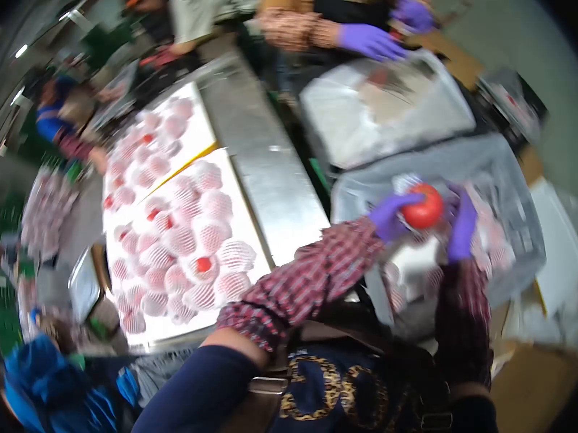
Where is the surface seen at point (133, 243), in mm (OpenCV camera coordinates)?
(-483, 84, 563)

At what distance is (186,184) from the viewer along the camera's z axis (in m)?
0.561

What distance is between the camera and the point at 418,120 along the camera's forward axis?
40.0cm

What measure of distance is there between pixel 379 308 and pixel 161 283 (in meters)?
0.556

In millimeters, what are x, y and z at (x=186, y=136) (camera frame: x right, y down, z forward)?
(-363, -287, 698)

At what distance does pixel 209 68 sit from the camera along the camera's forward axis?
33.91 inches

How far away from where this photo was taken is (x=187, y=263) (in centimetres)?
49.7

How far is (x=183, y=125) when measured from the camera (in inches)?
28.32

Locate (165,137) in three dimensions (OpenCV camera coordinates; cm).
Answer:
(-46.5, -30.3, 70.9)

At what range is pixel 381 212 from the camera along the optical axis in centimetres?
32.8

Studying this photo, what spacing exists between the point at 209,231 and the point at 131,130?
72.7cm

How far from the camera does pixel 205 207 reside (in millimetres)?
547

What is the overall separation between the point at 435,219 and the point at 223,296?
0.440 meters

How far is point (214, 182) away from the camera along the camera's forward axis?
0.577 metres

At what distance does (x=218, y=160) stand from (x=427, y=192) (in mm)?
535

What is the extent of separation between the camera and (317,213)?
1.768 feet
